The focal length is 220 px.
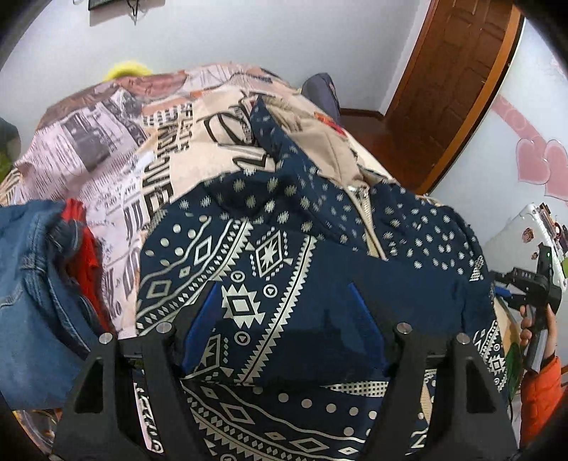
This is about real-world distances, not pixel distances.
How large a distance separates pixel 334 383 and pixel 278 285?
0.10m

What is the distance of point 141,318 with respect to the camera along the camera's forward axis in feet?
0.35

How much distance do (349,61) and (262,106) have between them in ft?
4.82

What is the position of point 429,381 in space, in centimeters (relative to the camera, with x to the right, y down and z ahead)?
(14.7, 15.6, 14.3)

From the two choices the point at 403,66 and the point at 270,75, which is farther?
the point at 403,66

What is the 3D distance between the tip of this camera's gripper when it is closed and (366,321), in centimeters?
5.9

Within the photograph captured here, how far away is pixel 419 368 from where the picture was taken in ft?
0.16

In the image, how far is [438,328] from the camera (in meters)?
0.21

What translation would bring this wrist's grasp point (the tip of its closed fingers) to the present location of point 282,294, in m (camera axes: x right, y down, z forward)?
(-0.002, 0.020, 0.047)

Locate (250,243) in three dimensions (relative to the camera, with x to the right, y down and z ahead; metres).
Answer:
(-0.031, 0.013, 0.195)

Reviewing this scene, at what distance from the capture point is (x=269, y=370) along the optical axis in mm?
130

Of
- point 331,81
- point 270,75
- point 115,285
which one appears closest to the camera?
point 115,285

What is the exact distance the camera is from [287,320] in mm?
165

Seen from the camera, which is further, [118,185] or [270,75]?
[270,75]

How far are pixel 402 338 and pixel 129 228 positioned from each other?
0.951 ft

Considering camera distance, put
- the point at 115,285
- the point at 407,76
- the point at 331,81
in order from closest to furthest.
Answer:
the point at 115,285 < the point at 331,81 < the point at 407,76

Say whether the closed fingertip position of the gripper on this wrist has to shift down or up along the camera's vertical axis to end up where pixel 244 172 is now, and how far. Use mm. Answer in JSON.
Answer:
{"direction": "up", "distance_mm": 84}

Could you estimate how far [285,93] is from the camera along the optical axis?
0.46m

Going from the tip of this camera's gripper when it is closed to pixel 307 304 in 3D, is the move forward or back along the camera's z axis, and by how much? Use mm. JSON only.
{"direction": "forward", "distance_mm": 47}

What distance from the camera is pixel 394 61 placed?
130.7 centimetres

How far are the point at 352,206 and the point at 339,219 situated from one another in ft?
0.13

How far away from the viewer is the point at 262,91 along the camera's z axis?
16.07 inches

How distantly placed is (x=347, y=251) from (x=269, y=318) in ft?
0.37

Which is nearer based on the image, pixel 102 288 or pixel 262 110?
pixel 102 288

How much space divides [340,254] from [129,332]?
0.22 meters

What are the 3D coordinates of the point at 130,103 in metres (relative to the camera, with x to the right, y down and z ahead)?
(-0.349, -0.286, 0.339)

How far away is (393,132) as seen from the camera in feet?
5.63
